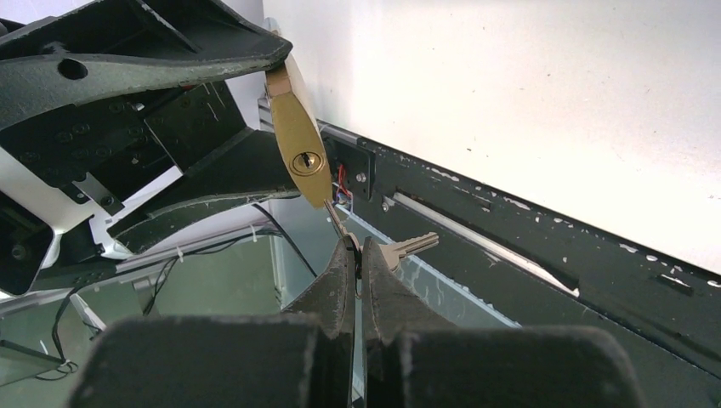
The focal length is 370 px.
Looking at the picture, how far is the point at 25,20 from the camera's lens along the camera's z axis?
1.758 feet

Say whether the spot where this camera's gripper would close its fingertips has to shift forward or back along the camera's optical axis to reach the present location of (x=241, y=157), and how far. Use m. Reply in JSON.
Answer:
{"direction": "forward", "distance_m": 0.063}

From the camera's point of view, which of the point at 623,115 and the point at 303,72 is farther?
the point at 303,72

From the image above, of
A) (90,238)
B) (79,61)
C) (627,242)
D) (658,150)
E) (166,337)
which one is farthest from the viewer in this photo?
(90,238)

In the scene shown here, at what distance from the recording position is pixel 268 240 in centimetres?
90.4

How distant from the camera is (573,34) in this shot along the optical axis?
10.08 inches

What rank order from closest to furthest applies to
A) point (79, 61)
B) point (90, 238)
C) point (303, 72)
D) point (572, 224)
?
point (79, 61)
point (572, 224)
point (90, 238)
point (303, 72)

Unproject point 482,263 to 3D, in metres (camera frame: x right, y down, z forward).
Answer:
(0.121, 0.060, 0.371)

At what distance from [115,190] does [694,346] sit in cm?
37.2

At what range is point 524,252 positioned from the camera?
33.1 cm

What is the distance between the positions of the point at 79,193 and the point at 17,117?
59 millimetres

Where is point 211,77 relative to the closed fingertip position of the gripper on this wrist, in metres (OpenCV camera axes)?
(-0.057, -0.066, -0.008)

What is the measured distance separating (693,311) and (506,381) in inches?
11.56

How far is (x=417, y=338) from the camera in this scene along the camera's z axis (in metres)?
0.03

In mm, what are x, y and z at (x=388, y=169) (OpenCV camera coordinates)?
(31, -44, 467)

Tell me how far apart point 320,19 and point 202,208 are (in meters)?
0.41

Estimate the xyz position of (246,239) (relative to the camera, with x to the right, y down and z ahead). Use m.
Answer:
(-0.268, 0.080, 0.837)

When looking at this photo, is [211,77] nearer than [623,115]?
Yes

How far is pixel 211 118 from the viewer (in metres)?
0.21

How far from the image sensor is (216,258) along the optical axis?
83.9 cm

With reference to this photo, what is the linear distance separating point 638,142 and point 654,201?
40 millimetres

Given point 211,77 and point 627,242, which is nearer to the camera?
point 211,77

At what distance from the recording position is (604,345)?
0.107ft

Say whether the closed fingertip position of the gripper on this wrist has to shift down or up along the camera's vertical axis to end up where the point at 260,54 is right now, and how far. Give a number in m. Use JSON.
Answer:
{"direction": "up", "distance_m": 0.073}

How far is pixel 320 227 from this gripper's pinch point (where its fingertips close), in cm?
53.2

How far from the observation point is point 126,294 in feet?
2.41

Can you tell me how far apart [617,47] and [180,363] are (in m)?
0.30
